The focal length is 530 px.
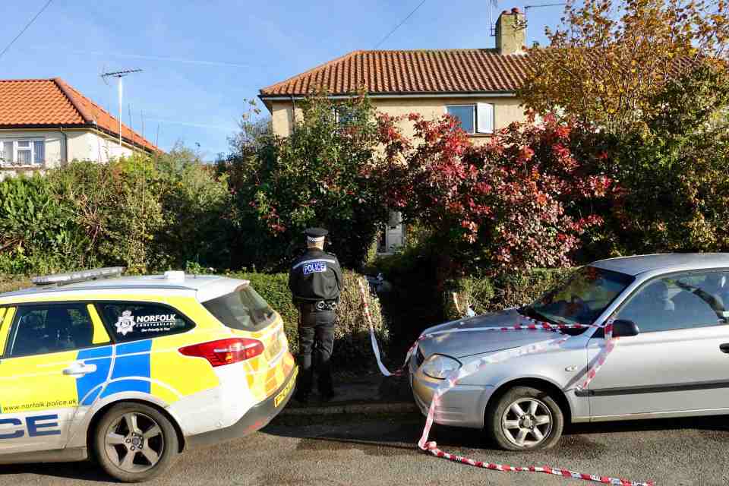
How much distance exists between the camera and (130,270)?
840cm

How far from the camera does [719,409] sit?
4.44m

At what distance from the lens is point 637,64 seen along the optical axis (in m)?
9.84

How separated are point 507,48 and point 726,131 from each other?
15.2 metres

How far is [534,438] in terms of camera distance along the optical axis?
4402mm

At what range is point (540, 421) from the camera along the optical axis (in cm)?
437

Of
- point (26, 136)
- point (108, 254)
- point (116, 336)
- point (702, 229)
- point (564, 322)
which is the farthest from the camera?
point (26, 136)

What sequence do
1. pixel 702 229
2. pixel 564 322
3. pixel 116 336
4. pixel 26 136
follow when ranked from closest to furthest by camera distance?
pixel 116 336 → pixel 564 322 → pixel 702 229 → pixel 26 136

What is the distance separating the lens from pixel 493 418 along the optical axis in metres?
4.35

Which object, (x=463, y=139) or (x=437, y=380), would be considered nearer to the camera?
(x=437, y=380)

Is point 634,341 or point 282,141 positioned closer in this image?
point 634,341

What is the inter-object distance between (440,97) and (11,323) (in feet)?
52.6

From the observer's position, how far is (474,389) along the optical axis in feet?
14.3

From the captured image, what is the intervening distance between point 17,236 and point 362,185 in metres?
5.72

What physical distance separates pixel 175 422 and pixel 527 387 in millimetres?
2782

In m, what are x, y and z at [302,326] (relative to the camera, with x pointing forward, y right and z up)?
(5.77, -0.67, -0.90)

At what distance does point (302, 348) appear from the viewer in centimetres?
575

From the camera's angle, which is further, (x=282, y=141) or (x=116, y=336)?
(x=282, y=141)

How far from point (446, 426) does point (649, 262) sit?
2477 mm

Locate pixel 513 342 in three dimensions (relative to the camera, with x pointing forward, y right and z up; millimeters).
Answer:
(4512, 1262, -845)

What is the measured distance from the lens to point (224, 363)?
13.0 feet

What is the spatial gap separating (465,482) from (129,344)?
269 centimetres

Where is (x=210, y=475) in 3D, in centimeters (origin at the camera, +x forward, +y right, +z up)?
(414, -119, -181)
